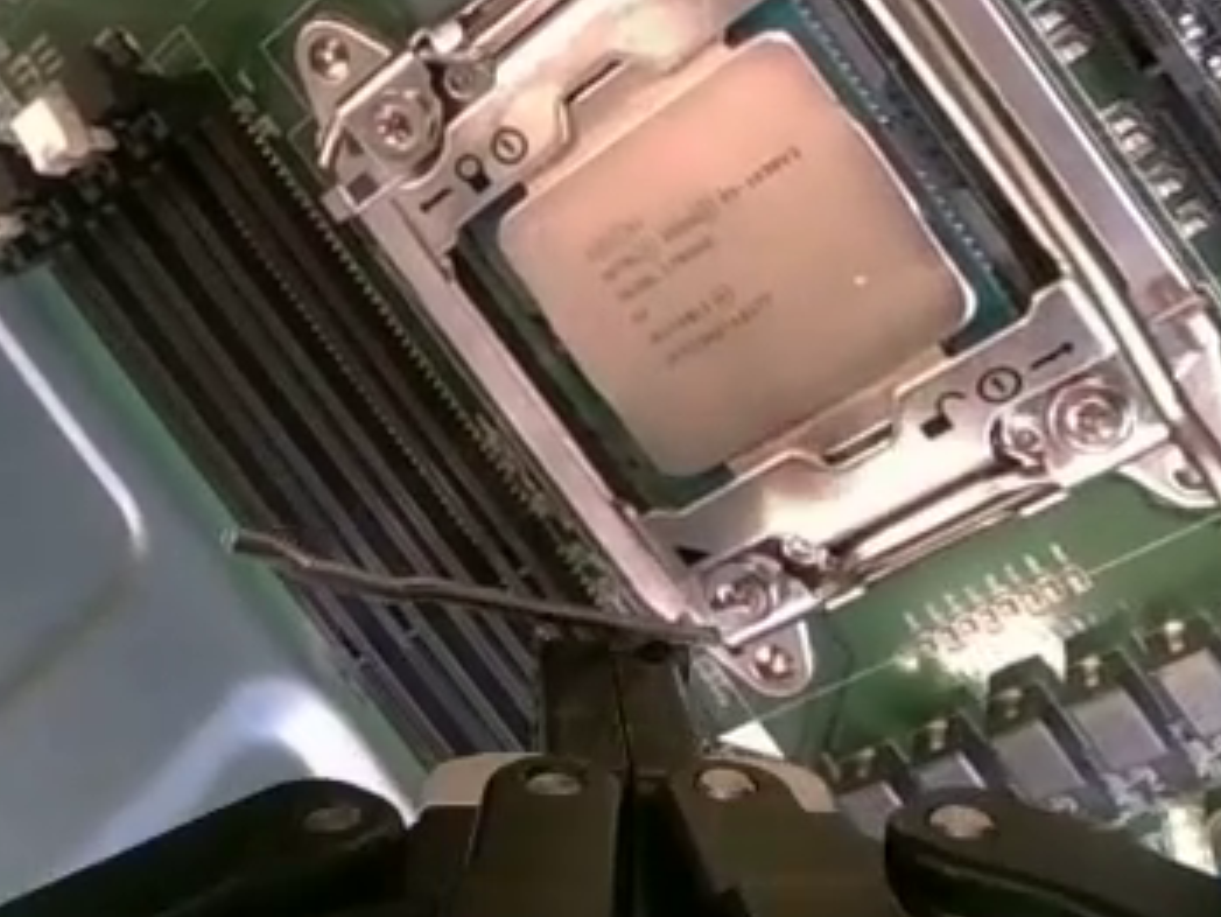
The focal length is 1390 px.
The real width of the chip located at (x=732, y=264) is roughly 1.7 inches.
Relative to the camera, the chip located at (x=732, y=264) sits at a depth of 6.0 inches.
